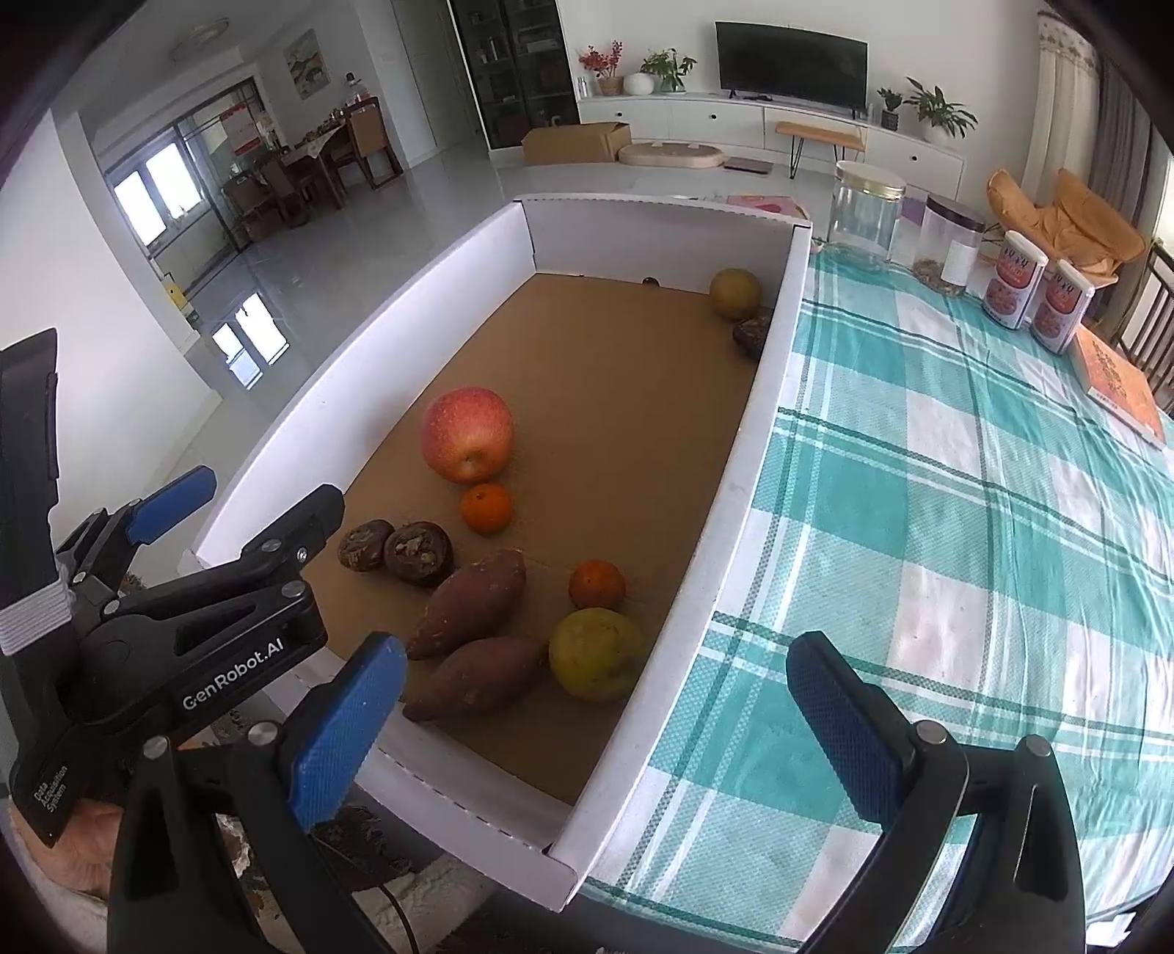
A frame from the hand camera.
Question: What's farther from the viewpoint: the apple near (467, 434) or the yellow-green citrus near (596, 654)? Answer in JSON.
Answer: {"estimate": "apple"}

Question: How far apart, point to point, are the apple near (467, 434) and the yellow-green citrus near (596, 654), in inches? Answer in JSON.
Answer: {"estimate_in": 6.2}

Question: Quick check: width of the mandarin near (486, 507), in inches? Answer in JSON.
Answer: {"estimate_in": 1.5}

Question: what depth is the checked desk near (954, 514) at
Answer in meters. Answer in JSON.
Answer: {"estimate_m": 0.259}

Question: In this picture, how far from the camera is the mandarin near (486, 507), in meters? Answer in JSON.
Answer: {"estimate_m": 0.287}

